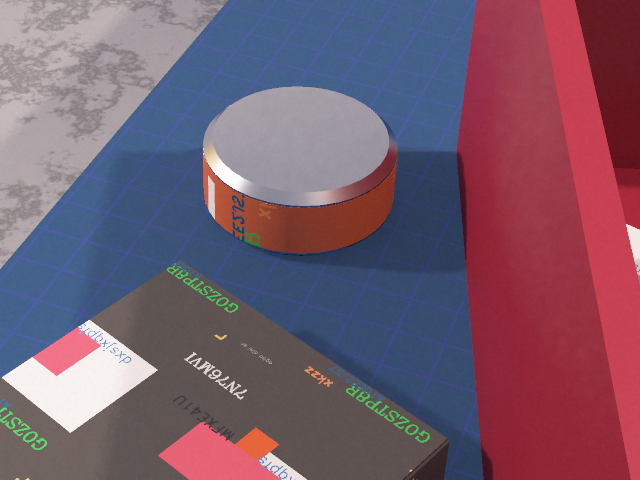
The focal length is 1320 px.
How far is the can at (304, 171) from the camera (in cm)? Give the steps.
True size ≈ 8.2 cm
Edges: (203, 171), (395, 171)
Apparent size = 395 − 203 = 192 px
Distance from the camera = focal length × true size / apparent size = 1320 × 8.2 / 192 = 56.4 cm
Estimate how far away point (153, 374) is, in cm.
47.1
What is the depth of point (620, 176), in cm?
61.3
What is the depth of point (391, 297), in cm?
55.0
